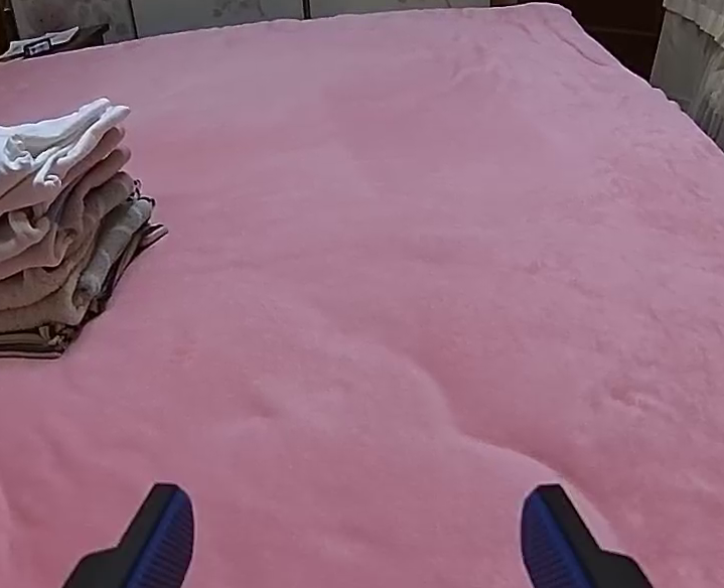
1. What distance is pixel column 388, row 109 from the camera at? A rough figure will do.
38 in
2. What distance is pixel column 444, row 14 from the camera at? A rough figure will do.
59 in
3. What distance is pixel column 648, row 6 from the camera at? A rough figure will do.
103 in
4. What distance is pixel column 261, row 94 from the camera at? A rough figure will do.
43 in
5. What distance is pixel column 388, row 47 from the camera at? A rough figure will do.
50 in
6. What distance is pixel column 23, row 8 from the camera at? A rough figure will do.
85 in
